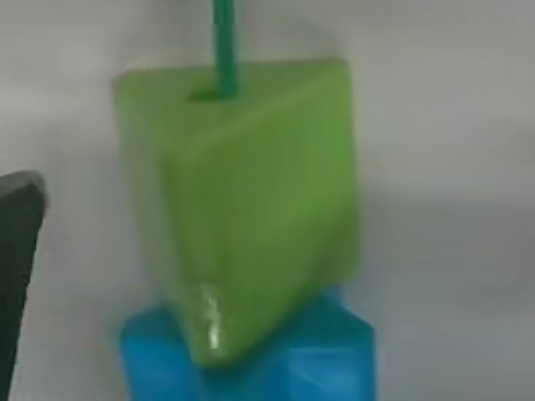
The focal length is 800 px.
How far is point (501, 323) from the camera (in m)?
0.111
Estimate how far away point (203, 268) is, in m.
0.088
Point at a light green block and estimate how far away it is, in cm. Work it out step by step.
Pixel: (244, 187)
Opposite edges: (233, 100), (250, 349)
Size in pixels = sqrt((250 - 233)**2 + (349 - 100)**2) = 250 px
True size ~ 2.9 cm
Distance from the camera = focal length * true size / size in pixels = 800 * 2.9 / 250 = 9.3 cm
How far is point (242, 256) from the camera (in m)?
0.089
